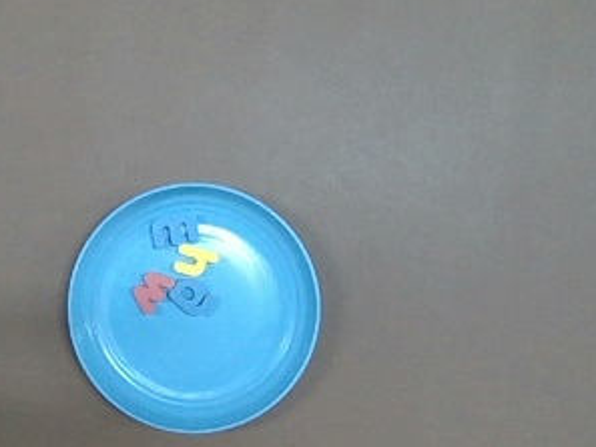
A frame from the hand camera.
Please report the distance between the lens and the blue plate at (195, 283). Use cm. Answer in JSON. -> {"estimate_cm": 62.3}
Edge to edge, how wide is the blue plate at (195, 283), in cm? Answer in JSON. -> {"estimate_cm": 19.7}
